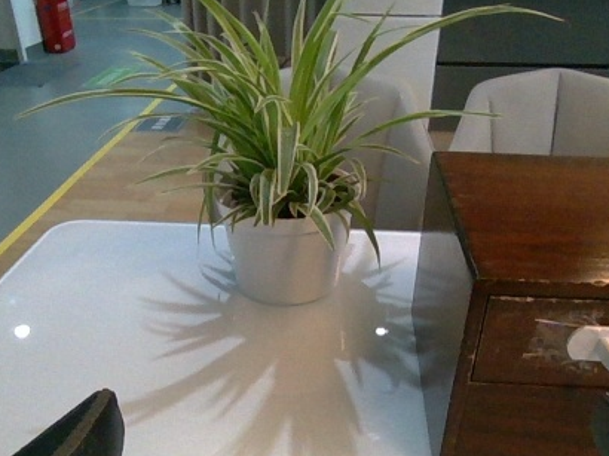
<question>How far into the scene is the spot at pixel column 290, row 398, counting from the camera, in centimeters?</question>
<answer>Maybe 58.9 centimeters.</answer>
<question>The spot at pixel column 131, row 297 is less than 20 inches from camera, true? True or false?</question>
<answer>false</answer>
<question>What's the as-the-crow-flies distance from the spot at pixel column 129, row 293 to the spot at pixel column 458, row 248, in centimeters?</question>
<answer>Estimated: 46.5 centimeters.</answer>
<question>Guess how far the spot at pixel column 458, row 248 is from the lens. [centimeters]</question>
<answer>It's about 45.8 centimeters away.</answer>
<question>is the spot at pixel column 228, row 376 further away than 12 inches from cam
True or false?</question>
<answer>true</answer>
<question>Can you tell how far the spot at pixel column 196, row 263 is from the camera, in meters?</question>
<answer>Around 0.833 meters.</answer>
